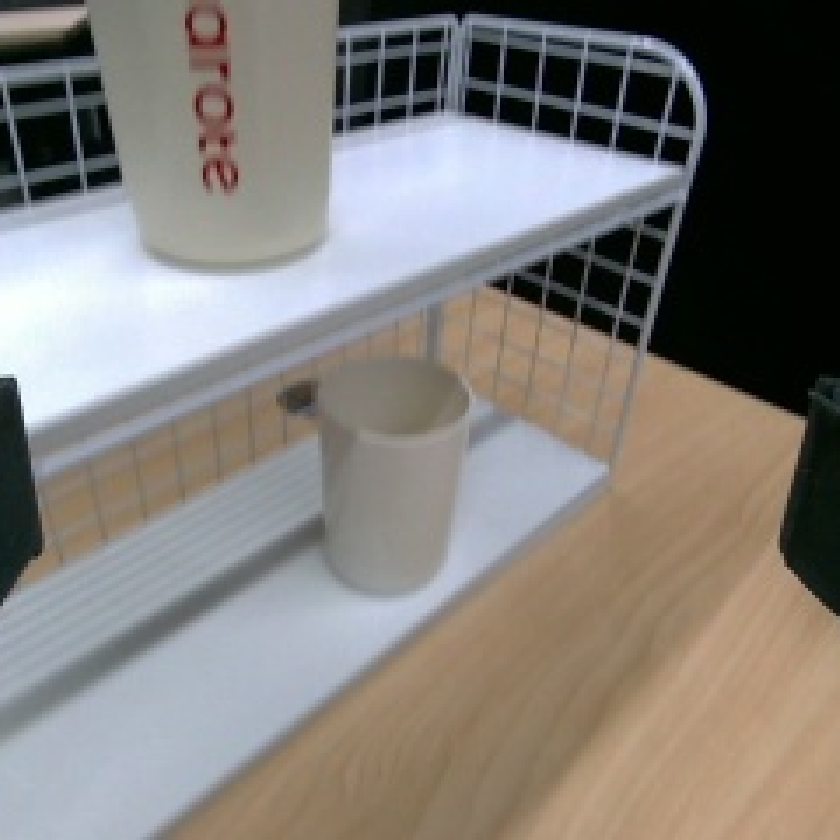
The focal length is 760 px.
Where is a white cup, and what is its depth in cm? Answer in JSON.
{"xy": [215, 64], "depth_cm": 21.5}
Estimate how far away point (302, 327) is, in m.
0.230
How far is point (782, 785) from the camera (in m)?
0.324
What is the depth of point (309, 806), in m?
0.311
